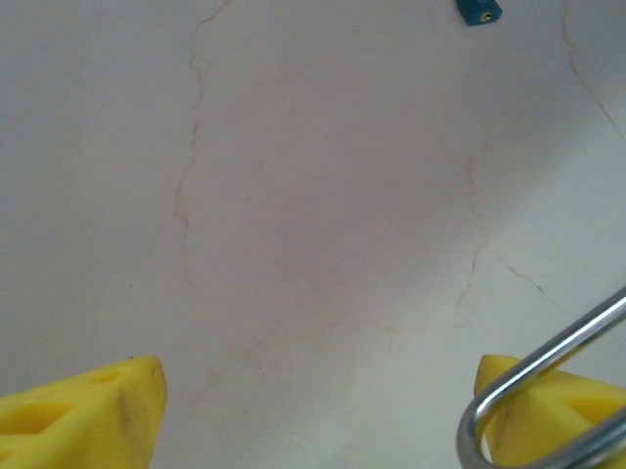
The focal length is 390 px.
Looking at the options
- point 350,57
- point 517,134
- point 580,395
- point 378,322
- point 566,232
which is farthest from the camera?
point 350,57

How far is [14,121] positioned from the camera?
0.776 ft

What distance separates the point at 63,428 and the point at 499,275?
19.3cm

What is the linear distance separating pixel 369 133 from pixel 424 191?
1.95 inches

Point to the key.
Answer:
[479,12]

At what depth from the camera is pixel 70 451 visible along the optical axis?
0.06m

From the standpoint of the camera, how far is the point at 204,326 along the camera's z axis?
0.19 metres

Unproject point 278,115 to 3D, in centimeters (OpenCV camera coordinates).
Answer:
(-2.2, -7.4, 23.9)

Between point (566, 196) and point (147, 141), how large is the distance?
24.8 cm

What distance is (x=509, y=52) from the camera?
10.40 inches

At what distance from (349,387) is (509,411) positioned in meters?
0.10

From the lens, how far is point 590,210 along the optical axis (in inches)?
8.41

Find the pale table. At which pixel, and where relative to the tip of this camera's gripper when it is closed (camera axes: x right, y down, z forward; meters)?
[313, 215], offset (-0.002, -0.045, 0.118)

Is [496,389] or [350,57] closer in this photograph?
[496,389]

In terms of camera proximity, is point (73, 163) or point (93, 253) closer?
point (93, 253)

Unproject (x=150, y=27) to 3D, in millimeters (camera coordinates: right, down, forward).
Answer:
(-117, -147, 272)

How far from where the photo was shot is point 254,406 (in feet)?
0.56

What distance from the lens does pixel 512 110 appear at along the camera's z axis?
0.24 m

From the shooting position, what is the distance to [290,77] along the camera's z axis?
0.25 metres
